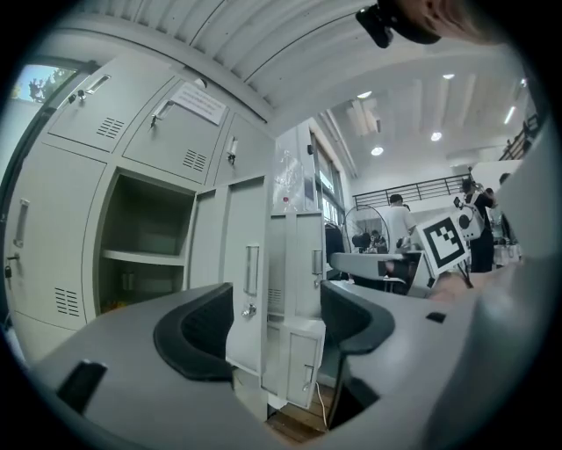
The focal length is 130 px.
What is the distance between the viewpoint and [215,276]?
0.264m

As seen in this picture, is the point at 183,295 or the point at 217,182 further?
the point at 217,182

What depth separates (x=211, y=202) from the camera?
0.346 metres

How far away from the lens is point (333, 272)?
1.212m

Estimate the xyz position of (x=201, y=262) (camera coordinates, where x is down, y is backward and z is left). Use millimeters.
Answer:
(111, -313, 204)

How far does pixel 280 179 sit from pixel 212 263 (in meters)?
0.683

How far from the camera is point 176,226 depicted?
1.975 ft

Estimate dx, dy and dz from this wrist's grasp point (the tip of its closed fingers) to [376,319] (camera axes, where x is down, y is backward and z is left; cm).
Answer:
(-1.4, 7.1, -3.1)

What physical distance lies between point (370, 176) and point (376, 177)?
0.292m

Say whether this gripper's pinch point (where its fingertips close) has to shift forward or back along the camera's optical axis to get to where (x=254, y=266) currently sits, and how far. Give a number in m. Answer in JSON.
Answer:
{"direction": "forward", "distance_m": 0.121}

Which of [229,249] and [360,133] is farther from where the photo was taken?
[360,133]

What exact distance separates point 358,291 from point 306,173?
215.3cm

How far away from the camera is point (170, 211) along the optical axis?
1.917 feet

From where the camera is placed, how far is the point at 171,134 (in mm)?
302

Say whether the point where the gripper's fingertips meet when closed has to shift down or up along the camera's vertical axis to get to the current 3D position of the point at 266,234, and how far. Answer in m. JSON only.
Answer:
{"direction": "up", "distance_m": 0.028}

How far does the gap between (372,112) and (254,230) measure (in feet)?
17.376

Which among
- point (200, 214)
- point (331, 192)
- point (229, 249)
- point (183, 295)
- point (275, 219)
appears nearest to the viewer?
point (183, 295)

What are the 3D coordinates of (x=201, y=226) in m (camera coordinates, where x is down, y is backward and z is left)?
(0.017, -0.349, 0.222)

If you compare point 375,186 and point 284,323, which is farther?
point 375,186

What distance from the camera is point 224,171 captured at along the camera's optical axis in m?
0.448

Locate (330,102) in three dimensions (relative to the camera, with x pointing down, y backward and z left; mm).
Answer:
(-1196, -1025, -524)

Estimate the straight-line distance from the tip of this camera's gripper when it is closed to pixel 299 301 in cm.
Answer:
43.5

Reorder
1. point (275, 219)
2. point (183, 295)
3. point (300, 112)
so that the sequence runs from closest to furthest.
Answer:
1. point (183, 295)
2. point (275, 219)
3. point (300, 112)

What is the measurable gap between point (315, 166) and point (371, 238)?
8.135 feet

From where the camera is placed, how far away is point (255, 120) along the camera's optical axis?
126.6cm

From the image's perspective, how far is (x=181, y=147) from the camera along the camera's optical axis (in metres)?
0.328

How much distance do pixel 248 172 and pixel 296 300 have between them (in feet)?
1.801
